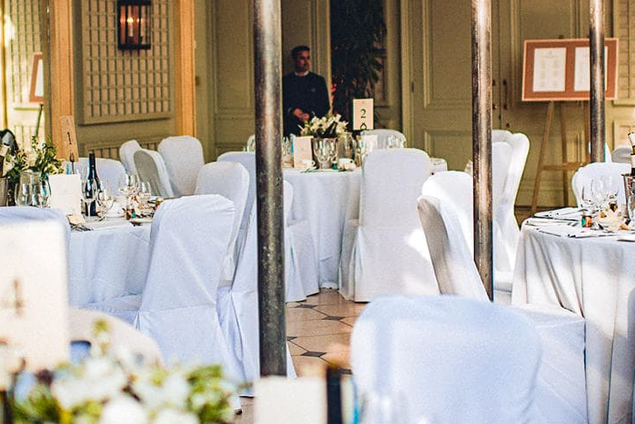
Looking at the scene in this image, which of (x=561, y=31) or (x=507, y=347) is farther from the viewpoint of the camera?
(x=561, y=31)

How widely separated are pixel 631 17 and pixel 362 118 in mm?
4961

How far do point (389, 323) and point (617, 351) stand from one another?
2.38m

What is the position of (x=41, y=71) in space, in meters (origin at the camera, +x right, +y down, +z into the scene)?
(-2.43, -1.24, 10.10)

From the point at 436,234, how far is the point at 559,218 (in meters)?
1.09

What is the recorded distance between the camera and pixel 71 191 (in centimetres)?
576

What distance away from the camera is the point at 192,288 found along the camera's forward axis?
5.40 meters

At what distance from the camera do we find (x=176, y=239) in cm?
529

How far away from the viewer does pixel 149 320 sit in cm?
535

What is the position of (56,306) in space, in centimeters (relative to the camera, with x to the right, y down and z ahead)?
(-41, 15, 181)

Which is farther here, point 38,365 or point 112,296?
point 112,296

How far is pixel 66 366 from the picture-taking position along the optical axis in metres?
1.75

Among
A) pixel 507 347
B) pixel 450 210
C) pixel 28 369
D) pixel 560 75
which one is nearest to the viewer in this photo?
pixel 28 369

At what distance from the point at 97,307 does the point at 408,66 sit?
29.8ft

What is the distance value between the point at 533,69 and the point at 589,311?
8488 mm

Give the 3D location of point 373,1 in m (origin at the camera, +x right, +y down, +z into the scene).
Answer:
(0.66, -2.49, 13.75)

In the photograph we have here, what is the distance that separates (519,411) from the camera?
269 cm

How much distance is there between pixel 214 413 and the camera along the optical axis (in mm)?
1669

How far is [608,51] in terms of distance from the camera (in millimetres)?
12986

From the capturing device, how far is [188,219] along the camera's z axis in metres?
5.26

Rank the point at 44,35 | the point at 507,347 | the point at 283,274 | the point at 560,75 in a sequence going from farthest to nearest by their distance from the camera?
the point at 560,75 > the point at 44,35 > the point at 283,274 > the point at 507,347

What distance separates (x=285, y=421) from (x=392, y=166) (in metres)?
6.01

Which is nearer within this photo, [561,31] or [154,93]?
[154,93]
